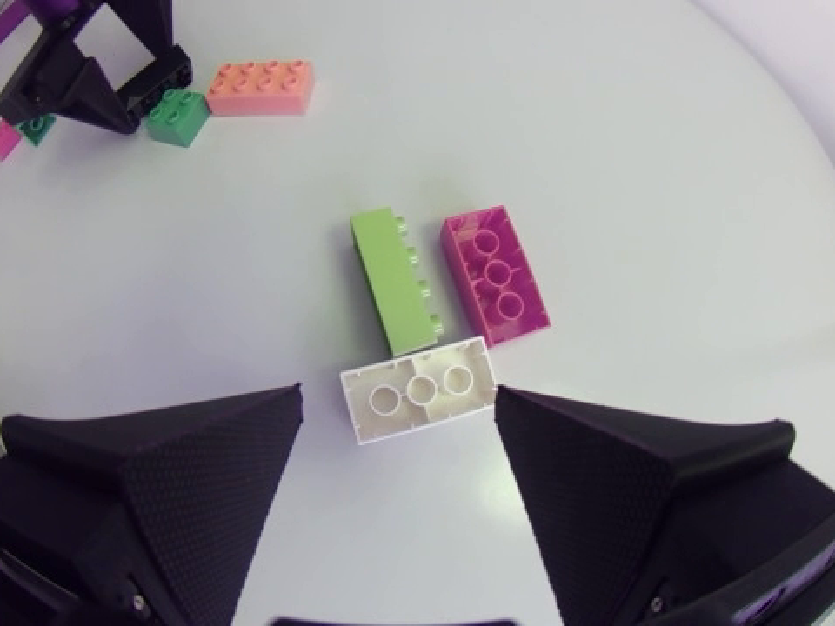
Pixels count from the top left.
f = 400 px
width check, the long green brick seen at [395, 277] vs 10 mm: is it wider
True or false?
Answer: true
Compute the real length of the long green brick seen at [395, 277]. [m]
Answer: ~0.063 m
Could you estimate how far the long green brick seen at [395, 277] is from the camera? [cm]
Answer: ~16.4 cm
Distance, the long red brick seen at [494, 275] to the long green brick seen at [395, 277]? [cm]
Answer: ~5.0 cm
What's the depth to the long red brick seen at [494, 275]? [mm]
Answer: ~183 mm
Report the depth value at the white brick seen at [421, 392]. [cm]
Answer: ~16.3 cm
